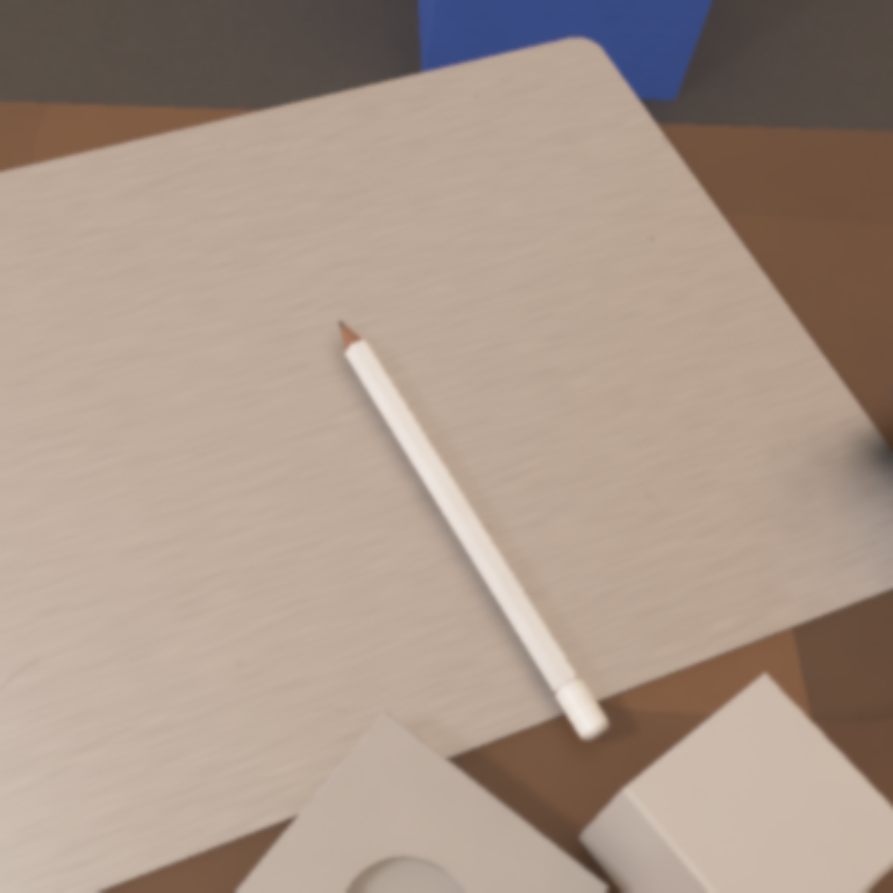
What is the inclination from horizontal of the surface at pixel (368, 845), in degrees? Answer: 0°.
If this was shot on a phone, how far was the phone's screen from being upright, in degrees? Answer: 58°.
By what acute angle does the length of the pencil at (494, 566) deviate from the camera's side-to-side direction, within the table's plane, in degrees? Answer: 60°.
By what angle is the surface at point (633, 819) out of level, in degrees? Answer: 89°.
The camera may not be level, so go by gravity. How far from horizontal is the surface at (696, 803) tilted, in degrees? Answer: 0°.
